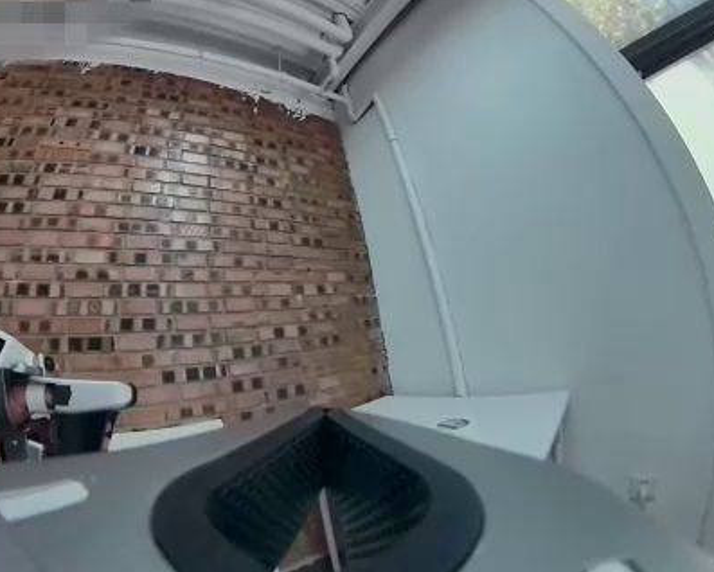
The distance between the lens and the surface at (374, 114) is 56.6 in.
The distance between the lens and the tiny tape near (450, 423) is 27.3 in.
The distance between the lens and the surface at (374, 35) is 51.1 in.
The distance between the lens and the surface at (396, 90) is 51.1 in.
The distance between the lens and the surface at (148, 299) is 30.8 in.
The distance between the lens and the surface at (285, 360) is 41.2 in.
